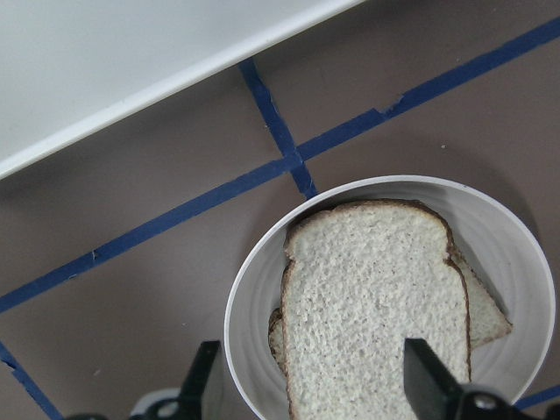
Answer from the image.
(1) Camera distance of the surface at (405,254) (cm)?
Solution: around 21.9 centimetres
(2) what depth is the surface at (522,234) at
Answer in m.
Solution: around 0.226 metres
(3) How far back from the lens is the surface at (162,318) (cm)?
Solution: around 27.2 centimetres
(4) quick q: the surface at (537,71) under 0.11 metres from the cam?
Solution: nope
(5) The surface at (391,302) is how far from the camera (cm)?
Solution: around 22.4 centimetres
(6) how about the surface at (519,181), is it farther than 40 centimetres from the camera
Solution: nope
